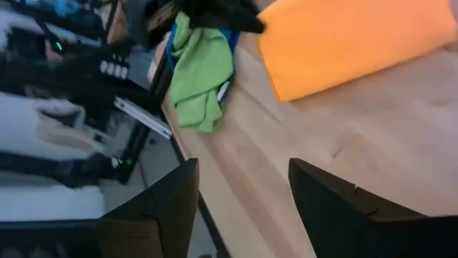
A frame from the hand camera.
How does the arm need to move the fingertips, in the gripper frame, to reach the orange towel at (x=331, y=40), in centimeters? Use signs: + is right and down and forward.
(8.5, -5.7, 13.6)
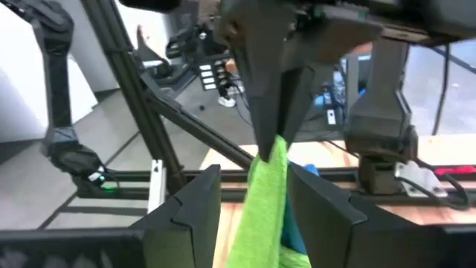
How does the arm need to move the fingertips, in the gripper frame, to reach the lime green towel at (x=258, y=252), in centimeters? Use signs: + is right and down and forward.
(0.0, 3.6, -1.0)
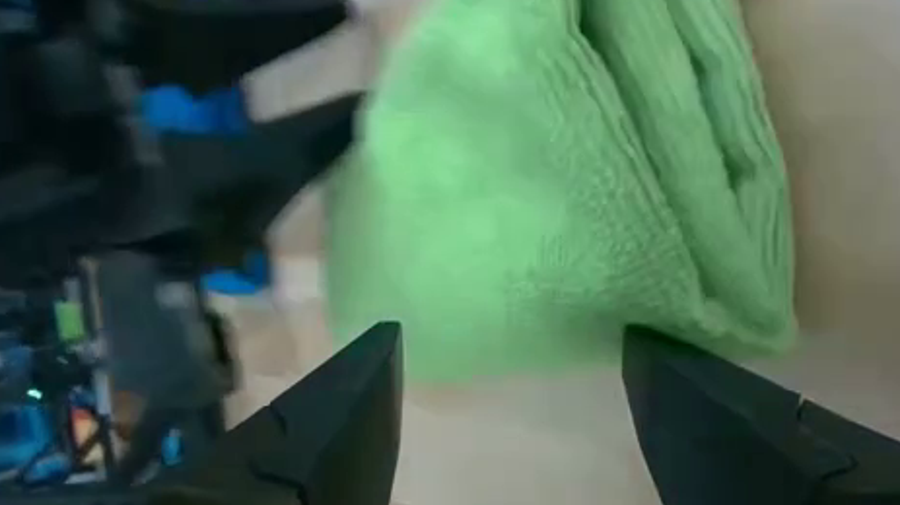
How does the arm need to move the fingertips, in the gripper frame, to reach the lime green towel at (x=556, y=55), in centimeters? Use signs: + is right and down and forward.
(0.6, -4.7, 2.9)
